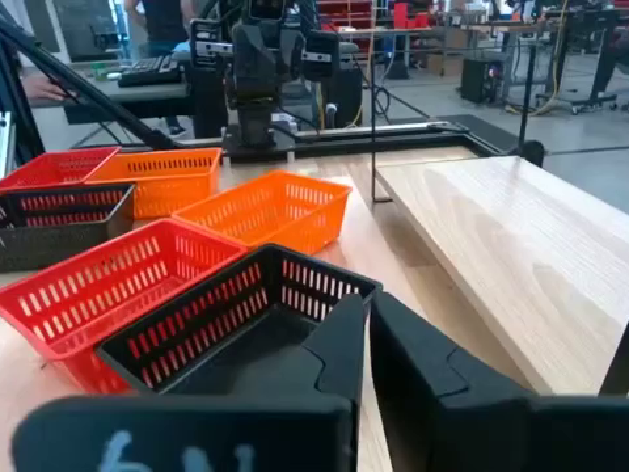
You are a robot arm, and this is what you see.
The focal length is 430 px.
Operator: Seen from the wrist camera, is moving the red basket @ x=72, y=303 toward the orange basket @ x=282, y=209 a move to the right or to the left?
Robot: right
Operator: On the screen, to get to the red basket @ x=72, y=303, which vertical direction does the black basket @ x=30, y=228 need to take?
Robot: down
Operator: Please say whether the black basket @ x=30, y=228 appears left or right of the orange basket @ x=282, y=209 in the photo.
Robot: left
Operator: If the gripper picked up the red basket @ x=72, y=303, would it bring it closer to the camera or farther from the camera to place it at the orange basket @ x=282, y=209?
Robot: farther
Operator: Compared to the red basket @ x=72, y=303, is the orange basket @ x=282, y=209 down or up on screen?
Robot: up
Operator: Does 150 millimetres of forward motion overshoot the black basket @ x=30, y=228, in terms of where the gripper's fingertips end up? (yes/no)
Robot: No.
